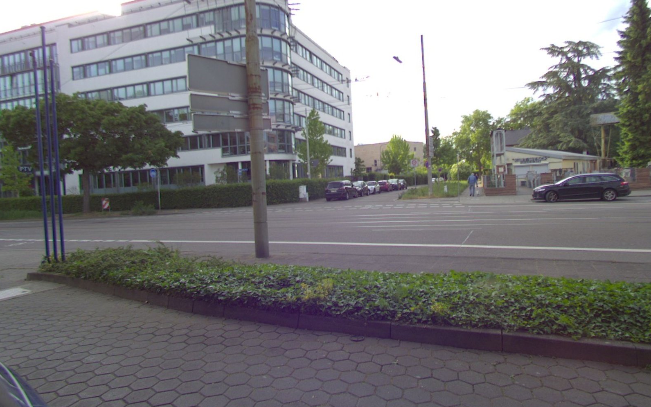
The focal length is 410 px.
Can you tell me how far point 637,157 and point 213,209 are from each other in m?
39.3

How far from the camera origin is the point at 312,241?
1240 cm

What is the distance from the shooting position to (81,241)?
54.5 feet

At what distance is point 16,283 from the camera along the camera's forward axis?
8.07m

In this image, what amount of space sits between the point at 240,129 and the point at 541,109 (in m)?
76.3

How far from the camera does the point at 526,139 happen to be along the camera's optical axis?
242 feet

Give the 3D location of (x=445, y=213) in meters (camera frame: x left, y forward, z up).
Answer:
(-5.54, 18.59, -0.44)

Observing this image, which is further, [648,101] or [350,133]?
[350,133]

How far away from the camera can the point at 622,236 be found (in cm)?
990

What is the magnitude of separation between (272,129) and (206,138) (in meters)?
35.4

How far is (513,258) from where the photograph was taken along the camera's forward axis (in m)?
7.86

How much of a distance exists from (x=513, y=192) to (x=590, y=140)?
4832 cm

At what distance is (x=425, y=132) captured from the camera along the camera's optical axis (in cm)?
3003

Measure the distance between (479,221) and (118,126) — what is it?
26.6 meters

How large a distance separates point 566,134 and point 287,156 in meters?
48.6

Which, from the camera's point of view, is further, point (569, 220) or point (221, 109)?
point (569, 220)

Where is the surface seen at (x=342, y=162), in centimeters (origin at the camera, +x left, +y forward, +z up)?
(-288, 6816, 665)

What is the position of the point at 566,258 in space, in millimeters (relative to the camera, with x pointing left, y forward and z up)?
(-4517, 7515, -1014)

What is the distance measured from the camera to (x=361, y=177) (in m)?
56.6

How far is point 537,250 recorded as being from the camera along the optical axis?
8.95m

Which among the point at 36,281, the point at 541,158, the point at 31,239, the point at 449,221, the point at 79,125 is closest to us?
the point at 36,281

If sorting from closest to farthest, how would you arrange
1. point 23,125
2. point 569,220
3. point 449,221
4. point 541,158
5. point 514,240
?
point 514,240 → point 569,220 → point 449,221 → point 23,125 → point 541,158
